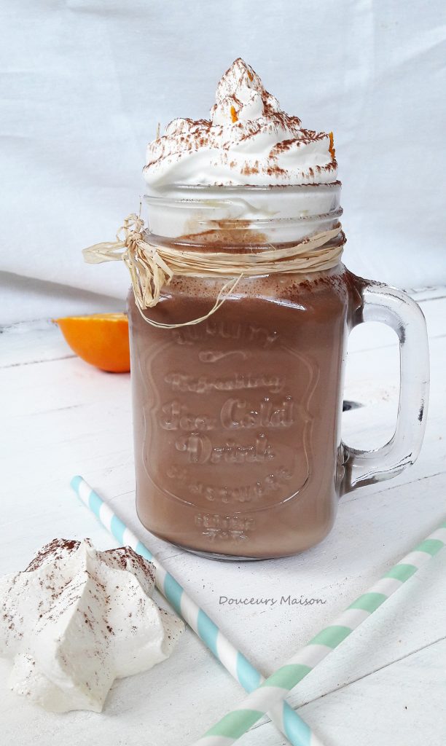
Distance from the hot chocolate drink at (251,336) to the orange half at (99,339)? 238 mm
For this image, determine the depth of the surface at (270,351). 371 mm
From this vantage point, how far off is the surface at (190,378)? 378 mm
